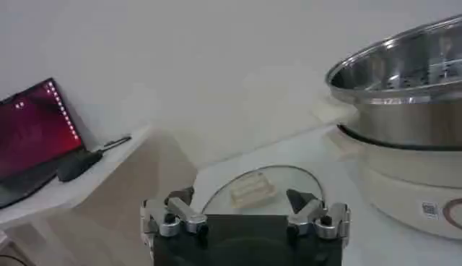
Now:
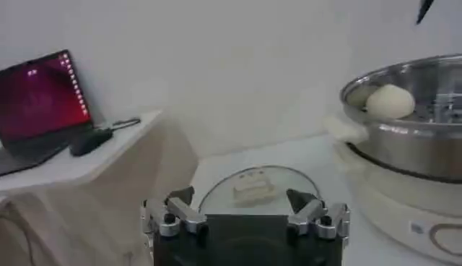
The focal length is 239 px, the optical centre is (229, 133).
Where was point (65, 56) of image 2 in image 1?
[50, 84]
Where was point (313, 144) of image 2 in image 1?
[311, 138]
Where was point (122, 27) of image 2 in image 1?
[102, 48]
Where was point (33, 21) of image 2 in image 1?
[15, 54]
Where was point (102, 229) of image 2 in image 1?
[109, 256]
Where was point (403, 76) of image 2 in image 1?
[390, 52]
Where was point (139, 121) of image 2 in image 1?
[129, 138]
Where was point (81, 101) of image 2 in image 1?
[71, 127]
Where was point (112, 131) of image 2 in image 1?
[102, 152]
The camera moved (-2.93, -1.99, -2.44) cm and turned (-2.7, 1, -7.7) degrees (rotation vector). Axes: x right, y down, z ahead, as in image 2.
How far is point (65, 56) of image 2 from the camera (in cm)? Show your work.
In image 1: (50, 84)
Lens distortion: small
Without the rotation = (50, 84) rotated by (2.7, -1, 7.7) degrees = (50, 47)
Shift in x = 50 − 65 = -15 px
Pixels from centre = 50 − 229 = -179 px
Depth = (focal length × move right − pixels from centre × move ahead) / shift = (239 × (-2.93) − (-179) × (-2.44)) / (-15) = (-700.27 − 436.76) / (-15) = -1137.03 / (-15) = 75.8 cm
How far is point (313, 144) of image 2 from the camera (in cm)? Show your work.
In image 1: (311, 138)
Lens distortion: small
Without the rotation = (311, 138) rotated by (2.7, -1, 7.7) degrees = (306, 137)
Shift in x = 306 − 313 = -7 px, too small to triangulate
Depth ≈ 71.4 cm
